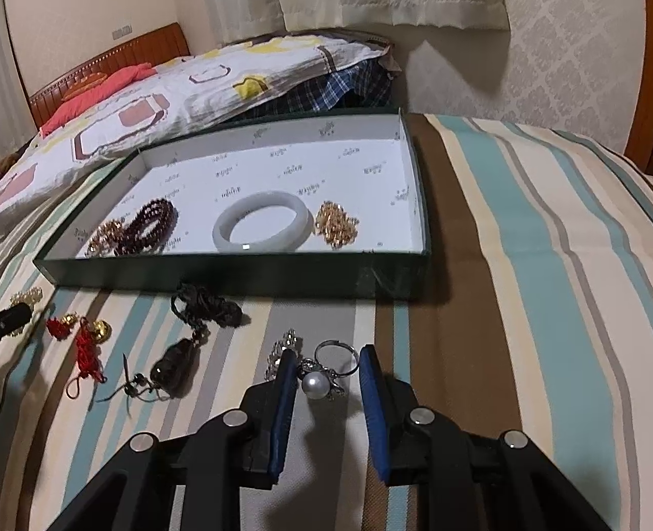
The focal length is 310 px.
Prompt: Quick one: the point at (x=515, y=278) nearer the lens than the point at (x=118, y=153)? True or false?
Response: True.

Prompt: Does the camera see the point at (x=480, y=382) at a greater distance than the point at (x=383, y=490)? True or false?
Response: True.

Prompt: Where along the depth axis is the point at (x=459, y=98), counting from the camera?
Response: 746mm.

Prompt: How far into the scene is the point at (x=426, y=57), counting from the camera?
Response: 735mm.

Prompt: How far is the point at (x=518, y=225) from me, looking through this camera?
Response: 192mm.

